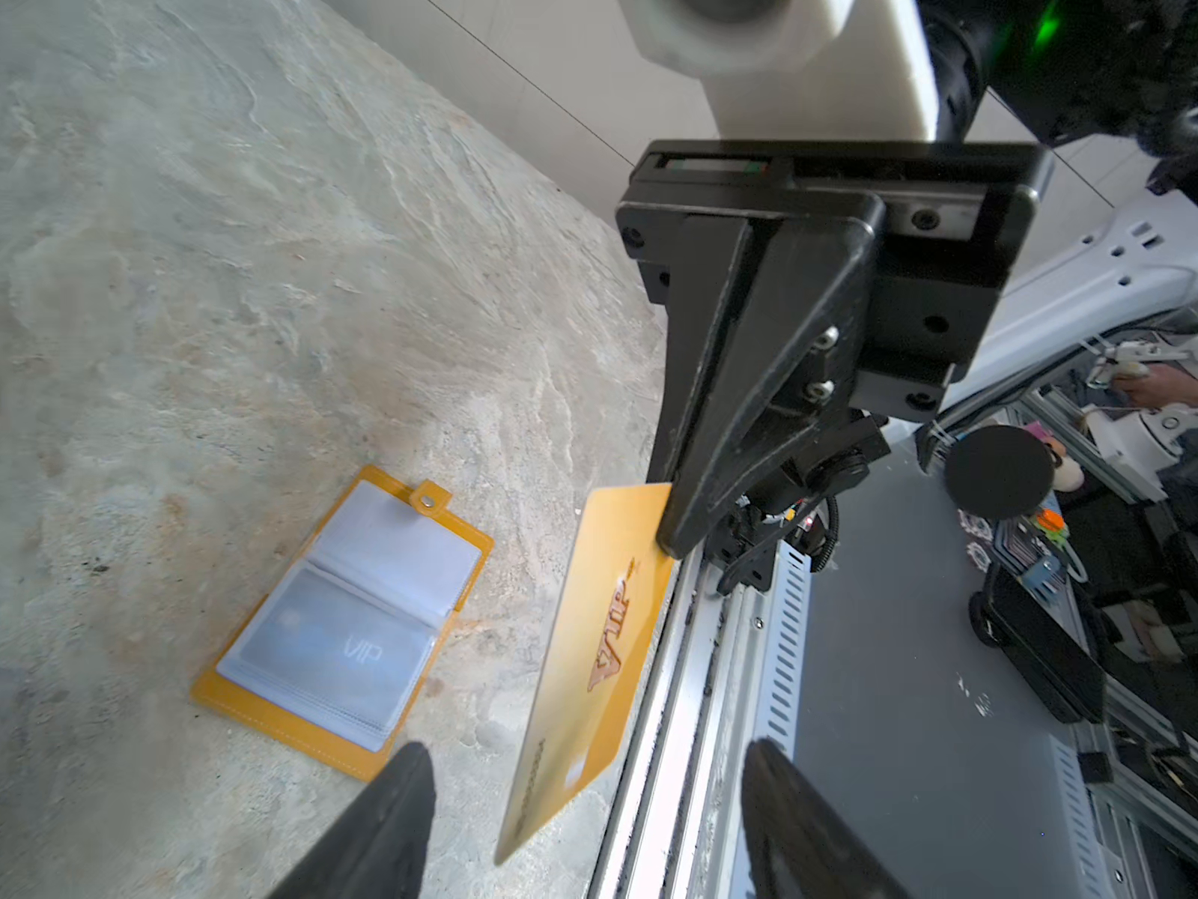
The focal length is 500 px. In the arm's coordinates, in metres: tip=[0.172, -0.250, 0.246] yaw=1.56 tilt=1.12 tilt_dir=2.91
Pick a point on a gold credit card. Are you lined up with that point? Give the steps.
Gold credit card: at (593, 646)
Spot straight below the gripper: (535, 783)
Error right in the image ≈ 0.009 m
Error up in the image ≈ 0.025 m
Image right, in the arm's axes = (cos(yaw), sin(yaw)) = (cos(1.56), sin(1.56)) = (0.011, 1.000)
Image up, in the arm's axes = (-sin(yaw), cos(yaw)) = (-1.000, 0.011)
Move = error right × image right + error up × image up = 0.009 × (0.011, 1.000) + 0.025 × (-1.000, 0.011) = (-0.025, 0.009) m
New position = tip + move = (0.172, -0.250) + (-0.025, 0.009) = (0.147, -0.241) m
Length of the move = √((-0.025)² + 0.009²) = 0.027 m
Lined up (within 0.02 m)? 0.027 ≥ 0.02, so no
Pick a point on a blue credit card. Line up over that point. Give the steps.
Blue credit card: at (335, 646)
Spot straight below the gripper: (535, 783)
Error right in the image ≈ -0.055 m
Error up in the image ≈ 0.081 m
Image right, in the arm's axes = (cos(yaw), sin(yaw)) = (cos(1.56), sin(1.56)) = (0.011, 1.000)
Image up, in the arm's axes = (-sin(yaw), cos(yaw)) = (-1.000, 0.011)
Move = error right × image right + error up × image up = -0.055 × (0.011, 1.000) + 0.081 × (-1.000, 0.011) = (-0.082, -0.054) m
New position = tip + move = (0.172, -0.250) + (-0.082, -0.054) = (0.090, -0.304) m
Length of the move = √((-0.082)² + (-0.054)²) = 0.098 m
Lined up before moving (within 0.02 m)? 0.098 ≥ 0.02, so no
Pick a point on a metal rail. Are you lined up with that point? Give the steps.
Metal rail: at (716, 701)
Spot straight below the gripper: (535, 783)
Error right in the image ≈ 0.224 m
Error up in the image ≈ 0.076 m
Image right, in the arm's axes = (cos(yaw), sin(yaw)) = (cos(1.56), sin(1.56)) = (0.011, 1.000)
Image up, in the arm's axes = (-sin(yaw), cos(yaw)) = (-1.000, 0.011)
Move = error right × image right + error up × image up = 0.224 × (0.011, 1.000) + 0.076 × (-1.000, 0.011) = (-0.074, 0.225) m
New position = tip + move = (0.172, -0.250) + (-0.074, 0.225) = (0.098, -0.025) m
Length of the move = √((-0.074)² + 0.225²) = 0.237 m
Lined up (within 0.02 m)? 0.237 ≥ 0.02, so no
